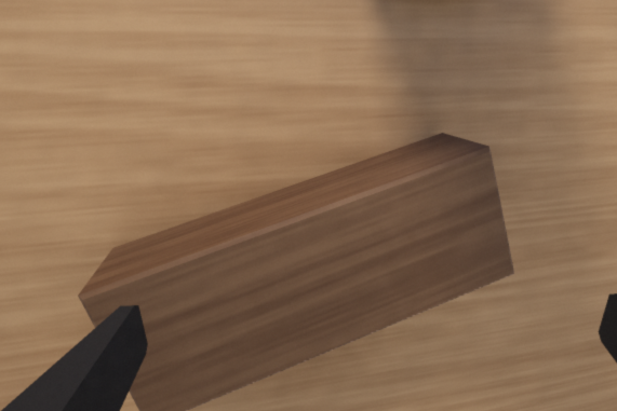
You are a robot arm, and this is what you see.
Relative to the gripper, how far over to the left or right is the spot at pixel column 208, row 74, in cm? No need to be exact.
Looks like 5 cm to the left.
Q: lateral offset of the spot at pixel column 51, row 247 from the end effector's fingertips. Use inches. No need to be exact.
It's 4 in to the left.
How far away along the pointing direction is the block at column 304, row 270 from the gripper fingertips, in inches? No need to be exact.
Estimated 1 in.
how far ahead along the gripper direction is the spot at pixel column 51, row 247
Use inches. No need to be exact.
Something like 2 in.
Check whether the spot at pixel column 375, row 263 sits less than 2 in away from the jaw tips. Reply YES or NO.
YES.
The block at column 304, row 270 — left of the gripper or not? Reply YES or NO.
YES.
